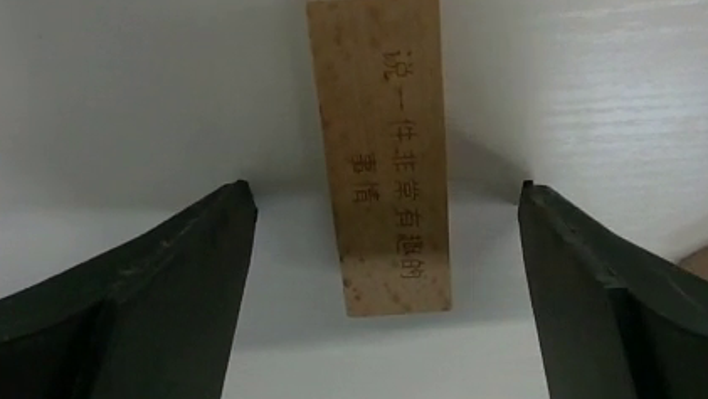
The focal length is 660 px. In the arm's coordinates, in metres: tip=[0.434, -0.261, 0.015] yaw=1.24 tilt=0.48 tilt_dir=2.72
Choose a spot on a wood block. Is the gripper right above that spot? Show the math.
Wood block: pixel (374, 27)
Where the gripper would land: (381, 195)
Error right in the picture ~ -0.001 m
Error up in the picture ~ 0.042 m
Picture right, in the arm's axes = (cos(yaw), sin(yaw)) = (cos(1.24), sin(1.24)) = (0.325, 0.946)
Picture up, in the arm's axes = (-sin(yaw), cos(yaw)) = (-0.946, 0.325)
Move = error right * picture right + error up * picture up = -0.001 * (0.325, 0.946) + 0.042 * (-0.946, 0.325) = (-0.040, 0.013) m
New position = tip + move = (0.434, -0.261) + (-0.040, 0.013) = (0.394, -0.248) m
Distance to move = sqrt((-0.040)**2 + 0.013**2) = 0.042 m
Lined up (within 0.02 m)? 0.042 >= 0.02, so no
